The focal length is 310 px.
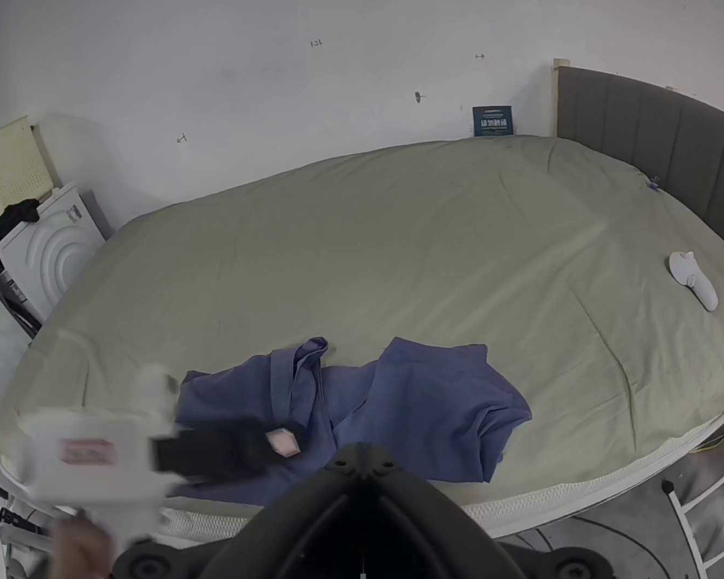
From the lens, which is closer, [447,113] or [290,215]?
[290,215]

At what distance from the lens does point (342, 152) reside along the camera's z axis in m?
1.19

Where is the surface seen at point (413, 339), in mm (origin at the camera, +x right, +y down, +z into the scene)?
(66, 65, 391)

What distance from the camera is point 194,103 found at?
99.2 centimetres

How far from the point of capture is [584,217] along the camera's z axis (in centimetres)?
52.5

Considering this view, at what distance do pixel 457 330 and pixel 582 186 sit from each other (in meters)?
0.58

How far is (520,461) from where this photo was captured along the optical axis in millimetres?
250

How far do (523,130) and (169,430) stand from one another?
1.49 m

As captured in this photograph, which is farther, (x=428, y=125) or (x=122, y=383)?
(x=428, y=125)

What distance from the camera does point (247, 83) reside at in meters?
0.98

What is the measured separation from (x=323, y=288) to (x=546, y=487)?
1.383 feet

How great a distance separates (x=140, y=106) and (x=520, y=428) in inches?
63.25

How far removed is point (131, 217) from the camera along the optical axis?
1.27 meters

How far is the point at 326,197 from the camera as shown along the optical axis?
2.638 ft

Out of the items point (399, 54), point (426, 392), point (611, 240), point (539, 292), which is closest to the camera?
point (426, 392)

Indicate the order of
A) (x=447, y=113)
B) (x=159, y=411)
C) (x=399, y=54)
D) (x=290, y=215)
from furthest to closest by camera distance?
1. (x=447, y=113)
2. (x=399, y=54)
3. (x=290, y=215)
4. (x=159, y=411)

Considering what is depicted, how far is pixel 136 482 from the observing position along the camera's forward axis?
0.14 meters

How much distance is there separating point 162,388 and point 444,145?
112.8 cm

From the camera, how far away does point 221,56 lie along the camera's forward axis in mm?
889

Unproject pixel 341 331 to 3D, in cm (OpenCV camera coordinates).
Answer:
(-2.8, 5.9, 42.4)

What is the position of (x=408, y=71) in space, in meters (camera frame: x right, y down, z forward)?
(0.171, -0.834, 0.988)

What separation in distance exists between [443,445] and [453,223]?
456mm
